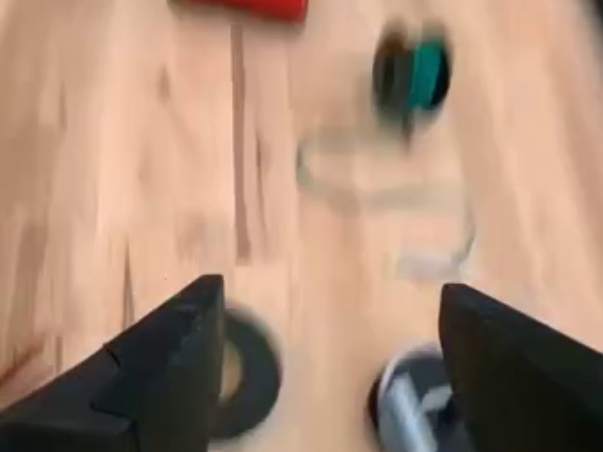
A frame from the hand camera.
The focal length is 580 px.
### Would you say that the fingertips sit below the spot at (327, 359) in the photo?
No.

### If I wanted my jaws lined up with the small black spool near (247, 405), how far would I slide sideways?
3.1 centimetres to the left.

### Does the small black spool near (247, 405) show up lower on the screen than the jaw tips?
Yes.

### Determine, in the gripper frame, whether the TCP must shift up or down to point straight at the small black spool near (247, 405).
Down.

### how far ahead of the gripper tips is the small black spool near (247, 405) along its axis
16.2 centimetres.

